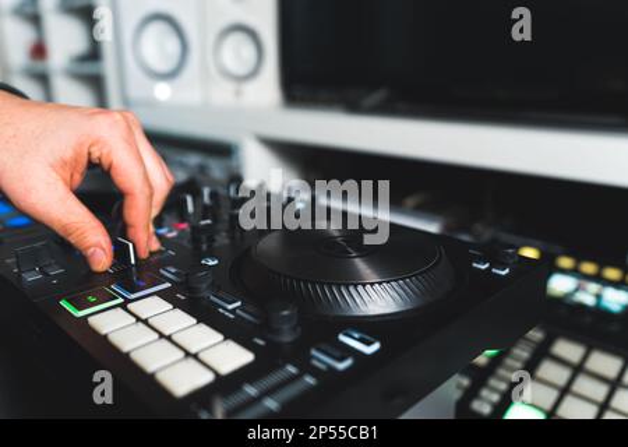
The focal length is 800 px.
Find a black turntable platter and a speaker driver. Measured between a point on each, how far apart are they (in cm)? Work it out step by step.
Black turntable platter: pixel (348, 271), depth: about 51.0 cm
Speaker driver: pixel (161, 46), depth: about 168.5 cm
Gap across the image: about 53.2 cm
Depth gap = 168.5 - 51.0 = 117.5 cm
Total distance = sqrt(gap across the image^2 + depth gap^2) = sqrt(53.2^2 + 117.5^2) = 129.0 cm
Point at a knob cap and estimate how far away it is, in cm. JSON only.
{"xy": [282, 321], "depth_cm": 45.7}
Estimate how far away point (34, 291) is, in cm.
52.0
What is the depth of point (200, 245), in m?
0.591
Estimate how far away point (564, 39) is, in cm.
106.9
